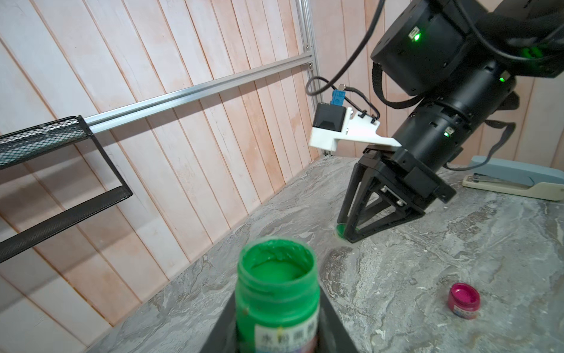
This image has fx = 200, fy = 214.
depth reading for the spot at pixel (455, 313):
286 mm
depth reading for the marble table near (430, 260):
364 mm
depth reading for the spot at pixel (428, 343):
270 mm
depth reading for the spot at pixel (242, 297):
65 mm
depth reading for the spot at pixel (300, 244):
72 mm
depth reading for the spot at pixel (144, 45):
433 mm
